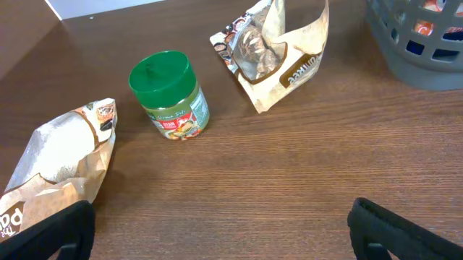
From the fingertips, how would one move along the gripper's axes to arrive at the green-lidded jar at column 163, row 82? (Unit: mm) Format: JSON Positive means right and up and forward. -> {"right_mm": -67, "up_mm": 14, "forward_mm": 155}
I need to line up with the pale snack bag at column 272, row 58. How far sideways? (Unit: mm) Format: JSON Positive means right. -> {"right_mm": 51}
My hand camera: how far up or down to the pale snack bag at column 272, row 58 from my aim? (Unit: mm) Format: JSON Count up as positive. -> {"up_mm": 24}
